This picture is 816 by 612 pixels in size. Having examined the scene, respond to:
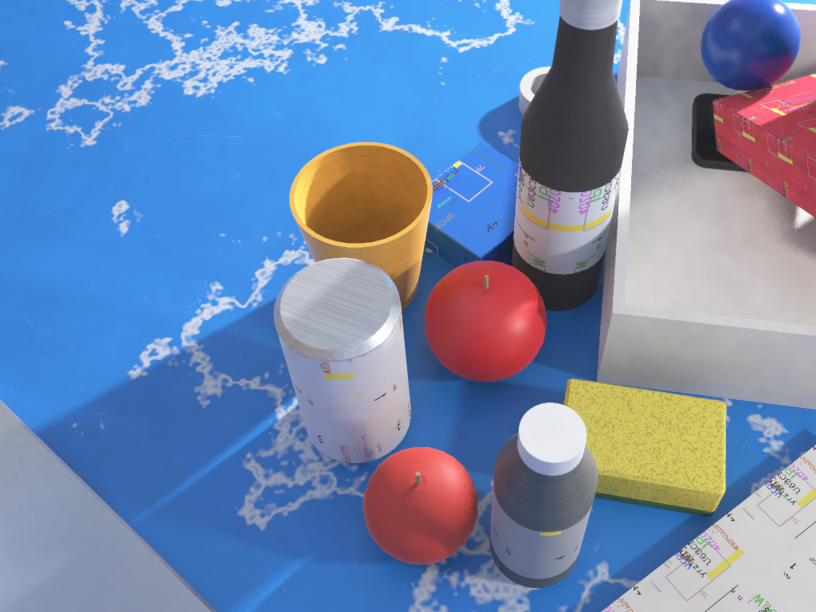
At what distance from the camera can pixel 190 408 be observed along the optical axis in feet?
1.884

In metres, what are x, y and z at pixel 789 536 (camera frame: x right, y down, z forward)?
(0.209, 0.126, 0.495)

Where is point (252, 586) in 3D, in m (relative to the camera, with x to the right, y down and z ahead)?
(-0.087, 0.156, 0.504)

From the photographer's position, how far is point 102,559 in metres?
0.506

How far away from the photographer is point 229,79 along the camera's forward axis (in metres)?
0.762

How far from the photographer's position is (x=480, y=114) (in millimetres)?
721

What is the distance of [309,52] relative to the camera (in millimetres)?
777

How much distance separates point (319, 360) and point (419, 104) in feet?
1.127

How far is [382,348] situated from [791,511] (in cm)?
24.9

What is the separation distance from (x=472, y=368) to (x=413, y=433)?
2.27 inches

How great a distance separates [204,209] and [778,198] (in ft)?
1.377

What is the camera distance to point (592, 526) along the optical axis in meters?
0.515

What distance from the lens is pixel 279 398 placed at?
57.5 cm

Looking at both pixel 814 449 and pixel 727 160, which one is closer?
pixel 814 449

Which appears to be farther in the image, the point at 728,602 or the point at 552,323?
the point at 552,323

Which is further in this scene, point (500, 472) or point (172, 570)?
point (172, 570)

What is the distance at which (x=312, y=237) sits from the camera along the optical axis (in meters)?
0.532

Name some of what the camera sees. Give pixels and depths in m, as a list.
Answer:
- sponge (653, 445): 0.506 m
- cup (366, 209): 0.611 m
